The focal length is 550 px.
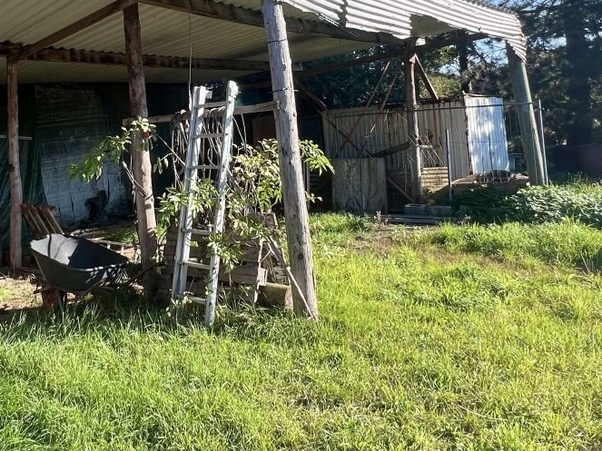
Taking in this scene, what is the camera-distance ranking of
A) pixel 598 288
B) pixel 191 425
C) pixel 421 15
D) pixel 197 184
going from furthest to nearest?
pixel 421 15, pixel 598 288, pixel 197 184, pixel 191 425

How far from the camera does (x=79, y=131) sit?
9.68m

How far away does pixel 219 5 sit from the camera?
624 cm

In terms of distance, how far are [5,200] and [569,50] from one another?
46.2 feet

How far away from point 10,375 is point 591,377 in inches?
122

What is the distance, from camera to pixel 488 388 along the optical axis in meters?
3.28

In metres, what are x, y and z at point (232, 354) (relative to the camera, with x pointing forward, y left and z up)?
(3.49, 0.46, -0.74)

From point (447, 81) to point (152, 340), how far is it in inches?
556

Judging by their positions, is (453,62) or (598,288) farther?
(453,62)

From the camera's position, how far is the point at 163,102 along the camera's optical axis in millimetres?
11761

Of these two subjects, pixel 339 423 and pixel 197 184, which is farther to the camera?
pixel 197 184

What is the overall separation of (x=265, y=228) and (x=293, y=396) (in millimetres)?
1296

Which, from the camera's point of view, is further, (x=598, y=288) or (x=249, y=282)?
(x=598, y=288)

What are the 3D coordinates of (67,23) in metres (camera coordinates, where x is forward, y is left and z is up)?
(5.83, 2.77, 2.39)

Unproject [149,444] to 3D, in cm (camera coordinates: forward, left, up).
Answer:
(256, 70, -94)

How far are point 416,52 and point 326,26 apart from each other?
1.71 metres

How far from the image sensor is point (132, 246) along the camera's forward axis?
22.6 feet

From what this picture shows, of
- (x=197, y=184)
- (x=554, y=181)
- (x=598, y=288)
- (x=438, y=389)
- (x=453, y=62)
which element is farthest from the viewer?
(x=453, y=62)

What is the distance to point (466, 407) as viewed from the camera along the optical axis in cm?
310

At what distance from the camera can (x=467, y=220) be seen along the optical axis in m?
8.10

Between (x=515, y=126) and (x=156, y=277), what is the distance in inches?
445

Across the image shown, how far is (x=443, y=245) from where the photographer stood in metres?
6.69

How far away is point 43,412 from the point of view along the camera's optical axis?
262cm
